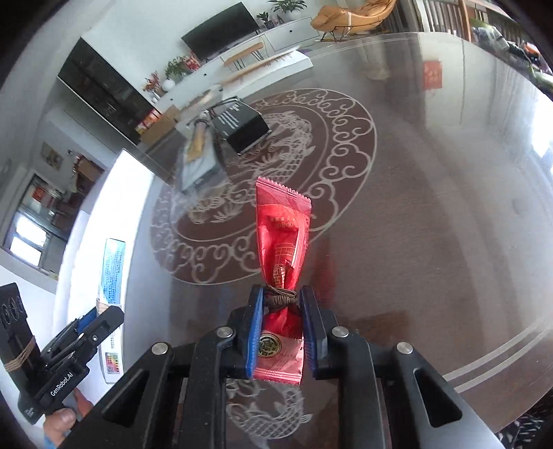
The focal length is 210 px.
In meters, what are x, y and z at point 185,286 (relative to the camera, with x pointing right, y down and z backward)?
(-0.104, 0.055, -0.215)

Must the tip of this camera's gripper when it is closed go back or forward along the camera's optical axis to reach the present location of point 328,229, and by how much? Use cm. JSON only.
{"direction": "forward", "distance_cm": 4.1}

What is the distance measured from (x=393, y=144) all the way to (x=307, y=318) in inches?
7.24

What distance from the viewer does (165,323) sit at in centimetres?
20.8

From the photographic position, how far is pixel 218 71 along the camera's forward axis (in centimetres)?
199.8

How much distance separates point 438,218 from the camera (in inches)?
5.14

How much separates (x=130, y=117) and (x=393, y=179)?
12.183 ft

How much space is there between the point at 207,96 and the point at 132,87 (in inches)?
51.55

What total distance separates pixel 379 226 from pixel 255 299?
0.110 meters

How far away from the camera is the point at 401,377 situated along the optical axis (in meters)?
0.051

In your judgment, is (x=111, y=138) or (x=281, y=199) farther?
(x=111, y=138)

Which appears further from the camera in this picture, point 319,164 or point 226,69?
point 226,69

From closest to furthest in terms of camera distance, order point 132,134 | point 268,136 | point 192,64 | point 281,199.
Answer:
point 281,199, point 268,136, point 192,64, point 132,134

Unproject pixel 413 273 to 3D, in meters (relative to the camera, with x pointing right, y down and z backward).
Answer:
(0.093, 0.025, -0.126)

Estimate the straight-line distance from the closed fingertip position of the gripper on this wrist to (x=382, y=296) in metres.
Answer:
0.070

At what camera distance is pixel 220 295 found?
19.0 centimetres

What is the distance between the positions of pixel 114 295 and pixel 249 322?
0.147 meters

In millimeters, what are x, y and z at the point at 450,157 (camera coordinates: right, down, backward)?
(161, -75, -141)

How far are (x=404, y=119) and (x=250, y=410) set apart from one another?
1.056 feet

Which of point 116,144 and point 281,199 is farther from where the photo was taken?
point 116,144

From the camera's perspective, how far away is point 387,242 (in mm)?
144

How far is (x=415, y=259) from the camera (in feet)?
0.423

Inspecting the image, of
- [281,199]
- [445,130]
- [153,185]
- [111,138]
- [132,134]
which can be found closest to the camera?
[281,199]

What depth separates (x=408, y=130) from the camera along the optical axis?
173mm

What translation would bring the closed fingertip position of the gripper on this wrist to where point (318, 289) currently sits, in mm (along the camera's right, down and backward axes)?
(28, 2, -24)

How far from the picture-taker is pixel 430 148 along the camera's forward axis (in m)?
0.154

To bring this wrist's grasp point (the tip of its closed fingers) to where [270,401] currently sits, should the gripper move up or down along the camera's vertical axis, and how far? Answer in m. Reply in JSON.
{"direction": "down", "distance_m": 0.091}
